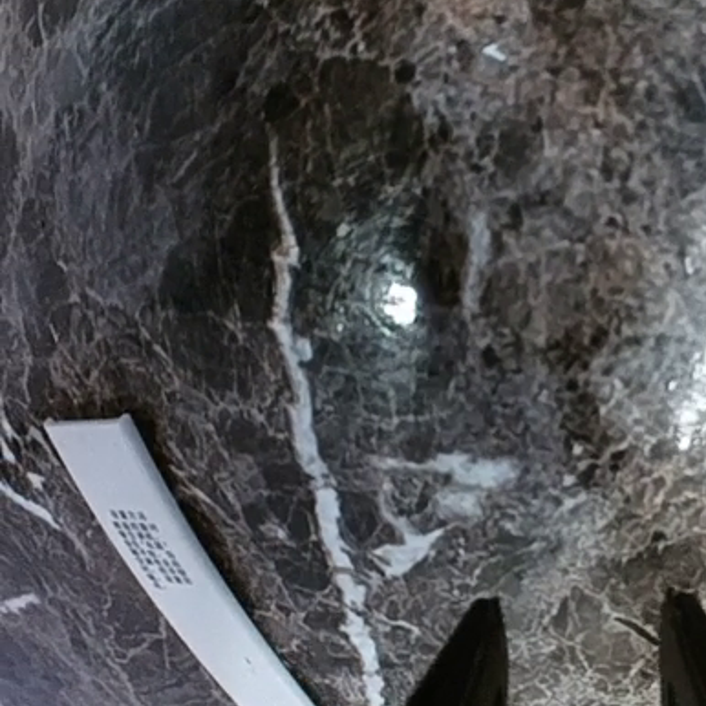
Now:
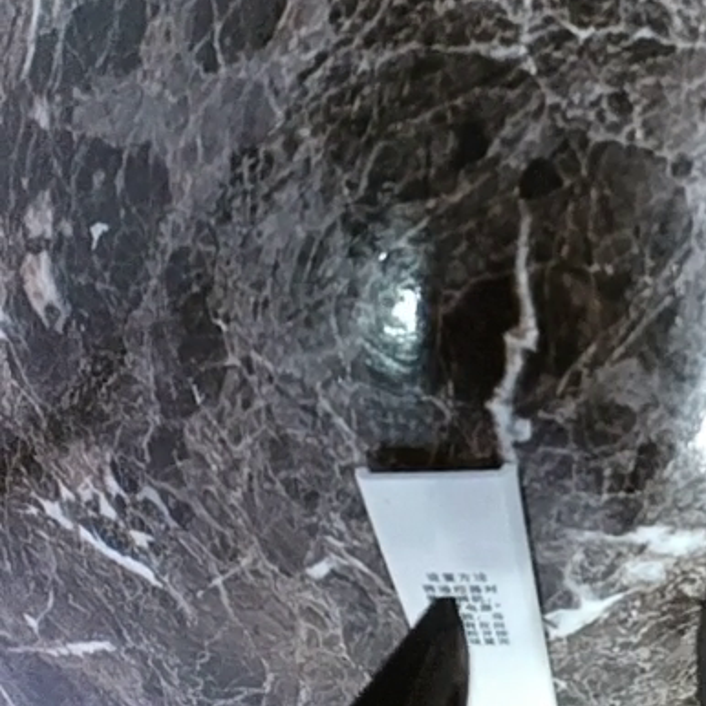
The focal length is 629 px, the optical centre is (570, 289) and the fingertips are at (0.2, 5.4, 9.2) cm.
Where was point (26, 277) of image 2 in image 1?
out of view
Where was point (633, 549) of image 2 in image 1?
[439, 479]
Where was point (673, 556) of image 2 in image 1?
[483, 489]
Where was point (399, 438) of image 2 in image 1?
[206, 362]
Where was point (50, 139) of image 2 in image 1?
out of view
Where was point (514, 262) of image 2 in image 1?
[269, 182]
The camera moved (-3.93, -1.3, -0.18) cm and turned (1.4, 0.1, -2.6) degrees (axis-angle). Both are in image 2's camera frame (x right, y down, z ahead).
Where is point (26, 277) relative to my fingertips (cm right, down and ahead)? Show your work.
In image 1: out of view, so can't triangulate
Depth ≈ 9.4 cm
Right of the camera ≈ -11.0 cm
Down from the camera ≈ -0.2 cm
From the fingertips = (right, down, depth) − fingertips = (-11.0, -0.2, 9.4) − (0.2, 5.4, 9.2) = (-11.2, -5.6, 0.2) cm
Is that point where the fingertips would close? no
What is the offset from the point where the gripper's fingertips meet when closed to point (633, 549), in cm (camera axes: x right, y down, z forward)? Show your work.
In image 1: (439, 479)
Lens distortion: large, but it mostly cancels out here
With the camera's turn undone = (439, 479) rotated by (-1.4, -0.1, 2.6) degrees = (428, 490)
Disparity in x = 428 − 633 = -205 px
Pixels from centre = 428 − 570 = -142 px
Depth = (focal length × move right − pixels from centre × move ahead) / disparity = (629 × (-3.93) − (-142) × (-0.18)) / (-205) = (-2471.97 − 25.56) / (-205) = -2497.53 / (-205) = 12.2 cm
Right of the camera ≈ 1.3 cm
Down from the camera ≈ 5.4 cm
From the fingertips = (right, down, depth) − fingertips = (1.3, 5.4, 12.2) − (0.2, 5.4, 9.2) = (1.1, 0.0, 3.0) cm
Is that point where the fingertips would close? no
